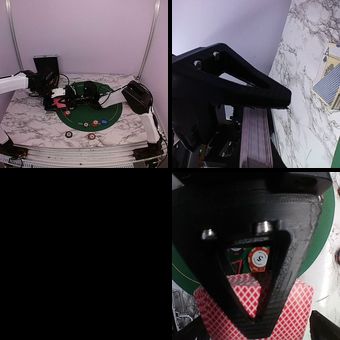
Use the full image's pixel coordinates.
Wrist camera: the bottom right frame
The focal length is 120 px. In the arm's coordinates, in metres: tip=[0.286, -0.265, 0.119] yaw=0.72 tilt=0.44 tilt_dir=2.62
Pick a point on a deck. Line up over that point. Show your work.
Deck: pixel (293, 312)
Going straight down, the gripper lands at: (270, 287)
Offset right in the picture ≈ 0.025 m
Offset up in the picture ≈ 0.019 m (measured in the arm's xy plane; from this camera angle, the point appears below the landing spot)
Picture right, in the arm's axes = (cos(yaw), sin(yaw)) = (cos(0.72), sin(0.72)) = (0.752, 0.659)
Picture up, in the arm's axes = (-sin(yaw), cos(yaw)) = (-0.659, 0.752)
Move = offset right · picture right + offset up · picture up = 0.025 · (0.752, 0.659) + 0.019 · (-0.659, 0.752) = (0.006, 0.031) m
Goal = tip + move = (0.286, -0.265) + (0.006, 0.031) = (0.292, -0.234) m
Distance to move = √(0.006² + 0.031²) = 0.032 m
Lined up already (within 0.02 m)? 0.032 ≥ 0.02, so no
